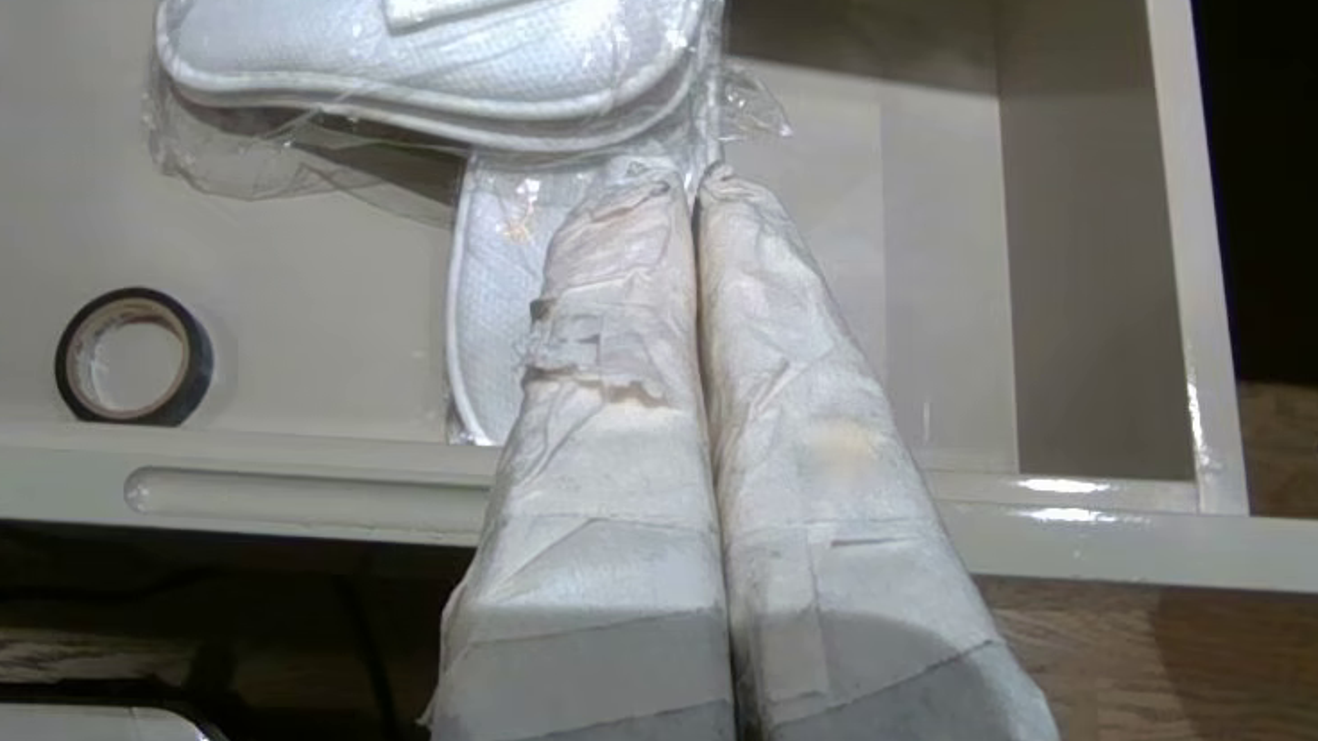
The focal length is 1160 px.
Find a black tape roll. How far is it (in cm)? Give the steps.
Pixel: (124, 306)
Opposite edges: (56, 356), (212, 356)
Apparent span = 212 − 56 = 156 px
Actual span ≈ 6.7 cm
Distance from the camera = focal length × actual span ÷ apparent span = 1160 × 6.7 ÷ 156 = 49.8 cm
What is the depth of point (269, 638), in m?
0.842
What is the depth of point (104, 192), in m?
0.528
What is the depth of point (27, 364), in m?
0.506
